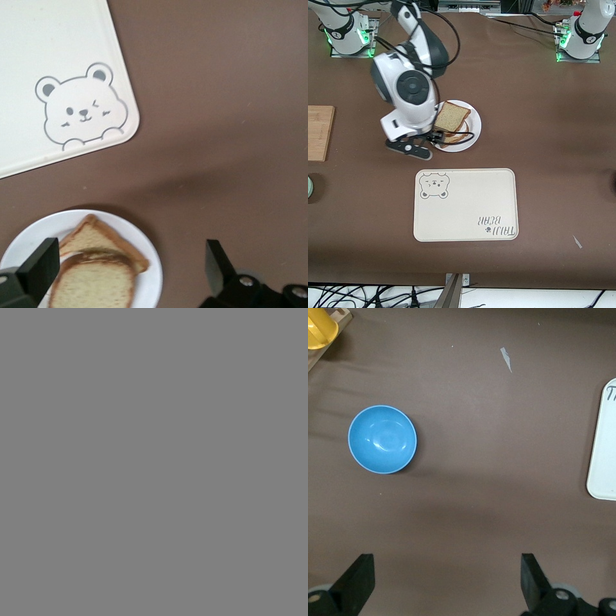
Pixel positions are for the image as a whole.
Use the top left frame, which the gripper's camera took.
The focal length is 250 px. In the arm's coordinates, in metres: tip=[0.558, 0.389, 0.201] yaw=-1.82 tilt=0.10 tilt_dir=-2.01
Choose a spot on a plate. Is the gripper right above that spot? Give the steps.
Plate: pixel (153, 270)
Where the gripper would land: (129, 177)
Error right in the picture ≈ 0.032 m
Error up in the picture ≈ -0.133 m
Picture right, in the arm's axes = (cos(yaw), sin(yaw)) = (cos(-1.82), sin(-1.82)) = (-0.247, -0.969)
Picture up, in the arm's axes = (-sin(yaw), cos(yaw)) = (0.969, -0.247)
Move = error right * picture right + error up * picture up = 0.032 * (-0.247, -0.969) + (-0.133) * (0.969, -0.247) = (-0.137, 0.002) m
New position = tip + move = (0.558, 0.389) + (-0.137, 0.002) = (0.421, 0.391) m
Length of the move = sqrt((-0.137)^2 + 0.002^2) = 0.137 m
Lined up (within 0.02 m)? 0.137 >= 0.02, so no
